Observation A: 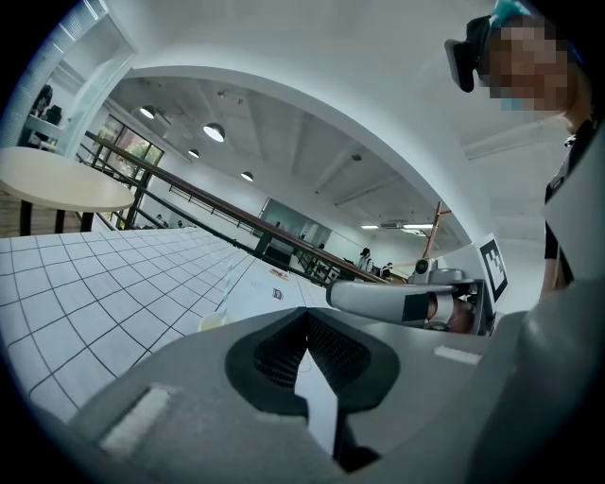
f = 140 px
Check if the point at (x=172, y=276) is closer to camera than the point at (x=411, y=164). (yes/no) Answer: yes
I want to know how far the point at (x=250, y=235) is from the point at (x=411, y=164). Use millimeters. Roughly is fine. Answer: about 6003 mm
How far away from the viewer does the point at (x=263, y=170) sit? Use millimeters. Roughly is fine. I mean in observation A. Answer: about 5261 mm
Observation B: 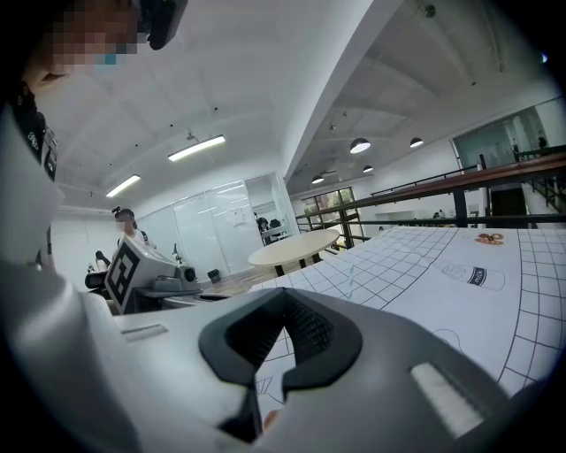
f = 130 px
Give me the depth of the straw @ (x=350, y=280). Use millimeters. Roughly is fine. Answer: about 429 mm
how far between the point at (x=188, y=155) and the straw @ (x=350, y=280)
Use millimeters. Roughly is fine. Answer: about 4199 mm
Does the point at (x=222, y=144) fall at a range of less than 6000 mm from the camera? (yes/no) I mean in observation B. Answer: yes
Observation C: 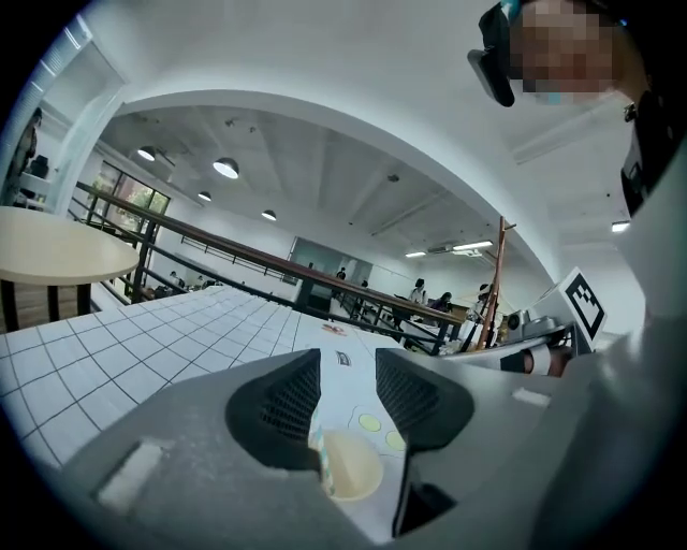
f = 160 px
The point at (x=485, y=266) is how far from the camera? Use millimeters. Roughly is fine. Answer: about 4189 mm
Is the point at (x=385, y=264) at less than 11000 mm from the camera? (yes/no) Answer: yes
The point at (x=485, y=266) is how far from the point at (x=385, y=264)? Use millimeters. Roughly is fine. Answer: about 3264 mm
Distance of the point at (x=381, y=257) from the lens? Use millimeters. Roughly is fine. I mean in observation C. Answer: about 5216 mm
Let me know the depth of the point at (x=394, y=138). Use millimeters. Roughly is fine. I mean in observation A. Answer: about 1091 mm
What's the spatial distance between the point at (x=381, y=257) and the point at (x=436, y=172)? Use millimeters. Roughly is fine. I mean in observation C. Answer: about 4080 mm
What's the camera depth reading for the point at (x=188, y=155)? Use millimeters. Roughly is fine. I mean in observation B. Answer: about 2852 mm
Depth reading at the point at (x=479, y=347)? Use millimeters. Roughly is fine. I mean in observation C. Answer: about 706 mm
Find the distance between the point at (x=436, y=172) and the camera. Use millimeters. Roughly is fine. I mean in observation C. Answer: about 1172 mm
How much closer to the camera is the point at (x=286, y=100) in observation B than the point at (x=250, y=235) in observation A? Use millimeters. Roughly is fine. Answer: 4190 mm
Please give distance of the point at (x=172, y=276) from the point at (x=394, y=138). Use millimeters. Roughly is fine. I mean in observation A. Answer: about 1837 mm
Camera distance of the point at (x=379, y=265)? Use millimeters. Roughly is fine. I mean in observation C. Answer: about 5175 mm
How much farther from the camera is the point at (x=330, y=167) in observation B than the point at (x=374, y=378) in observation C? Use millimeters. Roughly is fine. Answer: 4983 mm
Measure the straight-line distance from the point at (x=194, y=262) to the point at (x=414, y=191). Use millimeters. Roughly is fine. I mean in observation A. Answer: about 4249 mm
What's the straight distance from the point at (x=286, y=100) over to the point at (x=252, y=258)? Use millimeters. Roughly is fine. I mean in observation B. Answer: about 2566 mm
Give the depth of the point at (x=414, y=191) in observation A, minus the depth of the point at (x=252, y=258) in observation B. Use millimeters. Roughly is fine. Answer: 1654 mm
